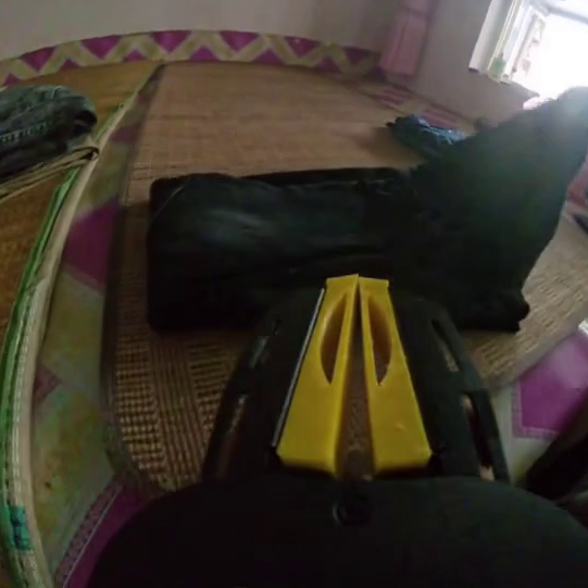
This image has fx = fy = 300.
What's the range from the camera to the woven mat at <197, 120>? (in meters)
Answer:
The estimated depth of the woven mat at <197, 120> from the camera is 0.621m.
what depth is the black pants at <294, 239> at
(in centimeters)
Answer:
From the lens, the black pants at <294, 239> is about 30.0cm away.
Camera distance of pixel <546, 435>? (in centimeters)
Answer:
The range from the camera to pixel <546, 435> is 21.0cm.
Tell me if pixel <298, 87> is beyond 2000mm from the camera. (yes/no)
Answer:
no
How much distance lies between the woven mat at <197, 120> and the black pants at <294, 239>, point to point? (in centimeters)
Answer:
Taking depth into account, the woven mat at <197, 120> and the black pants at <294, 239> are 51.6cm apart.
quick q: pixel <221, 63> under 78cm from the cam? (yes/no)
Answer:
no
